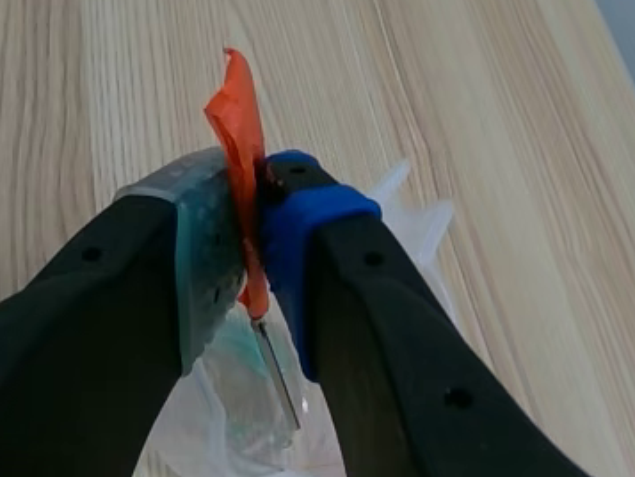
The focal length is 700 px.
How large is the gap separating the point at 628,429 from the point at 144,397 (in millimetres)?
328

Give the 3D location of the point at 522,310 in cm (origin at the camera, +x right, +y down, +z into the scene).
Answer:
(10.4, 3.6, 36.1)

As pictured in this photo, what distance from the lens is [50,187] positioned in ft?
0.89

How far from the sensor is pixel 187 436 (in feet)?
0.82

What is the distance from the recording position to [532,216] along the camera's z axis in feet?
1.29

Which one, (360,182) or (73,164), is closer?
(73,164)

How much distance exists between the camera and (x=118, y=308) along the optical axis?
0.09m

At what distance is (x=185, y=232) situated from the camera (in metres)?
0.10

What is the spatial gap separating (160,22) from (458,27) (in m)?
0.20

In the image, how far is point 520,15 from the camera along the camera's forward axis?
0.47 metres

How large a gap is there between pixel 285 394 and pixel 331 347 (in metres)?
0.18

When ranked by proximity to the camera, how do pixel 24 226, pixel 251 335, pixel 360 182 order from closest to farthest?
pixel 24 226 → pixel 251 335 → pixel 360 182

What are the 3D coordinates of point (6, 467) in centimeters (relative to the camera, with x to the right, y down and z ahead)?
(-3.0, 2.2, 6.9)

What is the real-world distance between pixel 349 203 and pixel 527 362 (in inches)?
10.69

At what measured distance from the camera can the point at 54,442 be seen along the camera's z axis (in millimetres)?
77

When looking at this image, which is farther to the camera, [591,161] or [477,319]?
[591,161]

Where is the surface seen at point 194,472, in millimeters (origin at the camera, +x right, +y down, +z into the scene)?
(-43, 82, 254)

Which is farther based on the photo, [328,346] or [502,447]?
[328,346]

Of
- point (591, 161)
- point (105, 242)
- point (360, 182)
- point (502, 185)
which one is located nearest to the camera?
point (105, 242)

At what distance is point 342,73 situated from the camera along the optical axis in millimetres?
368

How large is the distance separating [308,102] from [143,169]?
0.10 m

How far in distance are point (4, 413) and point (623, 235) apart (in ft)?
1.36

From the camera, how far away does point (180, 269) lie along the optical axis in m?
0.10
